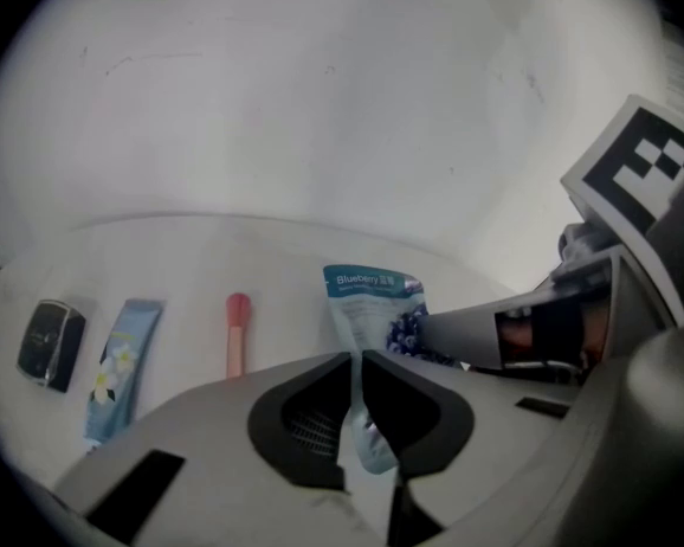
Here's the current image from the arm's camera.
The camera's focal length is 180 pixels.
What's the camera's distance to the point at (374, 339)?
Around 12.8 cm
how far away is the point at (202, 317) from the camera in this shot
Around 10.6 cm
Give an estimate of the distance between the point at (202, 317) and the point at (374, 339).
Around 12.5 cm
How far off is the point at (477, 203) from whoever took this picture?
Around 22.8 cm
is the camera less than 60 cm away from the point at (477, 229)
Return a boolean.
True
camera to the point at (260, 298) distance pls
Around 13.1 cm
